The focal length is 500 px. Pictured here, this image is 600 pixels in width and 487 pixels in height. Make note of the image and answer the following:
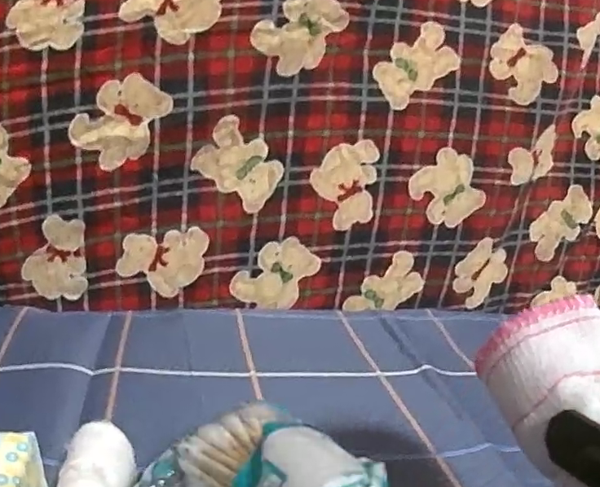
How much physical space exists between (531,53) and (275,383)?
14.62 inches

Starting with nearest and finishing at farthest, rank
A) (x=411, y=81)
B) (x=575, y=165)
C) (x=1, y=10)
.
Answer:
(x=1, y=10) → (x=411, y=81) → (x=575, y=165)

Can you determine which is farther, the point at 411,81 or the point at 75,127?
the point at 411,81

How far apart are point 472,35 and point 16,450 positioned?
43.9 centimetres

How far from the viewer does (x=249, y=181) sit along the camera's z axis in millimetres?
397

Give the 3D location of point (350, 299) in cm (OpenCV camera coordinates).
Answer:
(4.6, 5.1, 45.3)

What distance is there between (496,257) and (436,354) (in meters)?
0.147

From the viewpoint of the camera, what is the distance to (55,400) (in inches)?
10.15

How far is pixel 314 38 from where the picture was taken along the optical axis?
0.368 metres

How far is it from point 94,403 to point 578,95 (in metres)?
0.509

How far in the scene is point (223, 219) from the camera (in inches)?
15.84

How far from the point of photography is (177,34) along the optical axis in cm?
33.7

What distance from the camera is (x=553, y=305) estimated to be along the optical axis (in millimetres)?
162

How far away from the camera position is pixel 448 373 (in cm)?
35.1

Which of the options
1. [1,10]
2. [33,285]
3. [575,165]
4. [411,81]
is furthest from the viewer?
[575,165]

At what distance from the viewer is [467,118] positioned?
1.379 feet

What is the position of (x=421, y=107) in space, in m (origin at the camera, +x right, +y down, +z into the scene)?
(0.100, -0.121, 0.410)

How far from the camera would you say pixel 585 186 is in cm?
46.5

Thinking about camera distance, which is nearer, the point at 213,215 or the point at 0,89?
the point at 0,89

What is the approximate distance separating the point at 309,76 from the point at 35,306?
0.949 feet

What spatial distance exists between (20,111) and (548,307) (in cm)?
35.2

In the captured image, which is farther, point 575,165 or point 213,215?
point 575,165

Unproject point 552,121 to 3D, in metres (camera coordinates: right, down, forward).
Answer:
(0.234, -0.130, 0.427)
